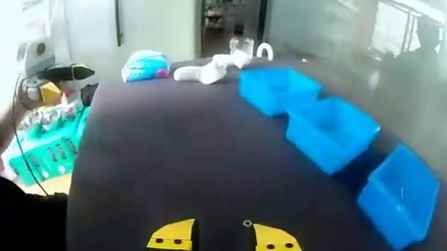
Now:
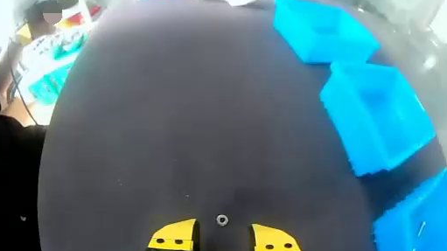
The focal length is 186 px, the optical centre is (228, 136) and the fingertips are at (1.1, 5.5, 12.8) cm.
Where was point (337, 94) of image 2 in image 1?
[298, 129]
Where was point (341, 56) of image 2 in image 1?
[296, 103]
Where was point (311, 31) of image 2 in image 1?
[270, 91]
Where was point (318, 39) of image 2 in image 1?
[277, 96]
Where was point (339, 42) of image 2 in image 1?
[292, 94]
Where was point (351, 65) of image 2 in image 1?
[302, 107]
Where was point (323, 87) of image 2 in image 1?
[287, 129]
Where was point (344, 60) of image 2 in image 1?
[298, 107]
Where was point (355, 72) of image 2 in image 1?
[307, 110]
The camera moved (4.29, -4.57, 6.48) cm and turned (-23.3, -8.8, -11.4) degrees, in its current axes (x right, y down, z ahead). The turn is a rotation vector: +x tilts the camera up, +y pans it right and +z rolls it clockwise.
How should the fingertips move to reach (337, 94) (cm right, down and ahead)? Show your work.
In image 1: (298, 129)
Lens distortion: too large to triangulate
Estimated depth: about 17.1 cm
Right of the camera: about 11.6 cm
Down from the camera: about -4.4 cm
From the fingertips = (right, down, depth) - fingertips = (11.6, -4.4, 17.1) - (1.1, 5.5, 12.8) = (10.5, -9.9, 4.3) cm
Between the fingers? no
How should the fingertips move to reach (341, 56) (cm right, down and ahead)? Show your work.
In image 1: (296, 103)
Lens distortion: too large to triangulate
Estimated depth: about 22.7 cm
Right of the camera: about 17.3 cm
Down from the camera: about -12.2 cm
From the fingertips = (right, down, depth) - fingertips = (17.3, -12.2, 22.7) - (1.1, 5.5, 12.8) = (16.2, -17.7, 9.9) cm
Between the fingers? no
